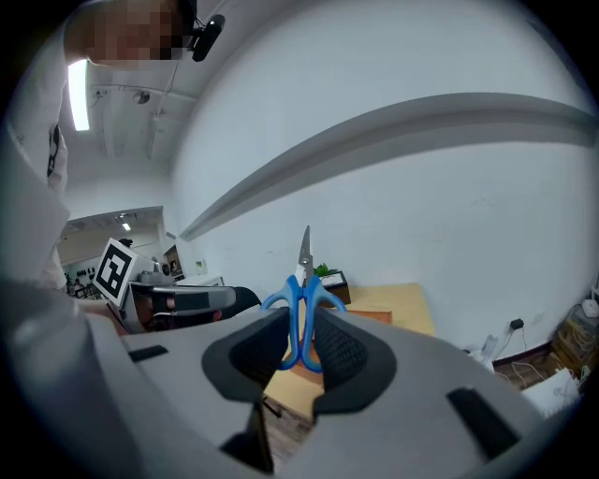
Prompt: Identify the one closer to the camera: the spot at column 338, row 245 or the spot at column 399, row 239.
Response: spot at column 399, row 239

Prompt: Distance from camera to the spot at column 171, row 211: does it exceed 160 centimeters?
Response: Yes

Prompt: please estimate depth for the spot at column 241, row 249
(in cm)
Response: 127.9

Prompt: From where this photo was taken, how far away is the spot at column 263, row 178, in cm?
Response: 89.5

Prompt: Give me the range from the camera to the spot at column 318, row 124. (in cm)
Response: 51.6

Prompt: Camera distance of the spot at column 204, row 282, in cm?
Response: 151.0

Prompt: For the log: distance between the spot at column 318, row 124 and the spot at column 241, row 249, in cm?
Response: 116.2

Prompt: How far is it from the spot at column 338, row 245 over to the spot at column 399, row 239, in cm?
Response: 30.8

